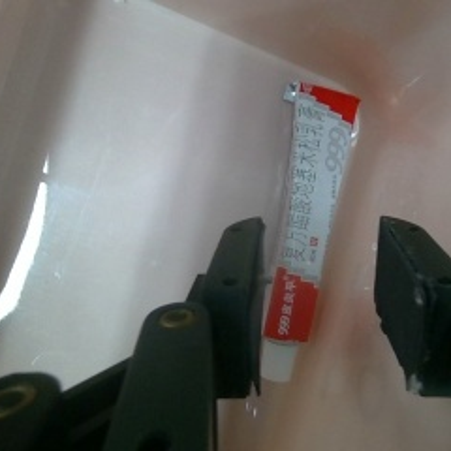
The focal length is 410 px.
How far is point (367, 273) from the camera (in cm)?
18.6
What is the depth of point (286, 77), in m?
0.18
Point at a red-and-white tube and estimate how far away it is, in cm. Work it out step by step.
Pixel: (311, 213)
Opposite edges: (298, 345), (323, 86)
Apparent span = sqrt((323 - 298)^2 + (345 - 86)^2) = 260 px
Real span ≈ 11.5 cm
Distance = focal length * real span / apparent span = 410 * 11.5 / 260 = 18.1 cm
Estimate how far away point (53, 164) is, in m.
0.16
